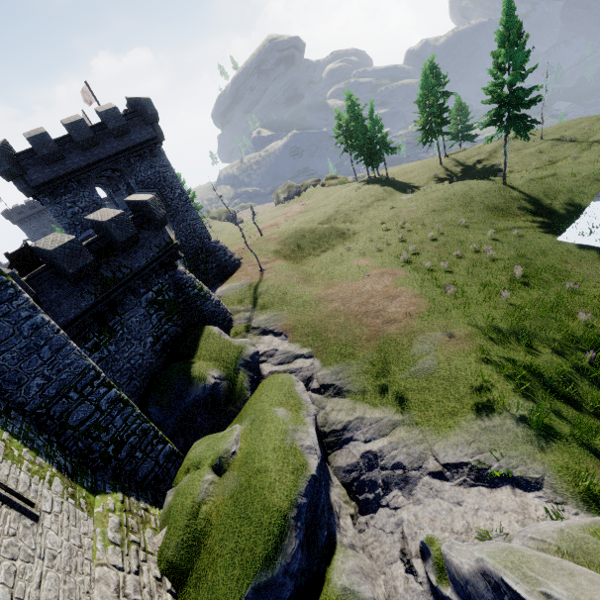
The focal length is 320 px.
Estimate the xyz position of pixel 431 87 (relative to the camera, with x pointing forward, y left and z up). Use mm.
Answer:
(42461, -17650, 28558)

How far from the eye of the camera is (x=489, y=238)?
82.4 ft

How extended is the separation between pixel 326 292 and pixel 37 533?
18430 mm

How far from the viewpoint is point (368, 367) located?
53.4 feet

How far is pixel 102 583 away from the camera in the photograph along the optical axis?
7687mm

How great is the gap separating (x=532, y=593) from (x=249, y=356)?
50.8ft

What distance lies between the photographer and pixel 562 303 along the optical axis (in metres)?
17.6

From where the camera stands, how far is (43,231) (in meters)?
78.0

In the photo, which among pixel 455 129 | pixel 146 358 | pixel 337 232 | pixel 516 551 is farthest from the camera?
pixel 455 129

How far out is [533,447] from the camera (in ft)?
32.1

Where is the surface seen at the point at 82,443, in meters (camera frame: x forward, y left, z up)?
(11.08, 7.59, -5.00)

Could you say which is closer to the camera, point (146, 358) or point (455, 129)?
point (146, 358)

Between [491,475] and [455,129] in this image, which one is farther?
[455,129]

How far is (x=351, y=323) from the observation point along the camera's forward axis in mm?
19049

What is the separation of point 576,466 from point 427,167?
4886 cm

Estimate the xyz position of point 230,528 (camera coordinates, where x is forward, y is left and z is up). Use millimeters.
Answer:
(9930, 2176, -7123)

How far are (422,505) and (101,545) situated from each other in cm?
946

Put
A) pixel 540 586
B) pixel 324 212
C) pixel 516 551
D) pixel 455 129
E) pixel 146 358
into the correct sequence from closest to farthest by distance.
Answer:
pixel 540 586, pixel 516 551, pixel 146 358, pixel 324 212, pixel 455 129

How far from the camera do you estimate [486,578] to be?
5.47m

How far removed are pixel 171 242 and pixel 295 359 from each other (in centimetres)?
1102

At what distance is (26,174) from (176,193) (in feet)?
33.5

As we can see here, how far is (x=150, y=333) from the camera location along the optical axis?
19.3m

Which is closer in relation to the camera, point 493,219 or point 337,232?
point 493,219
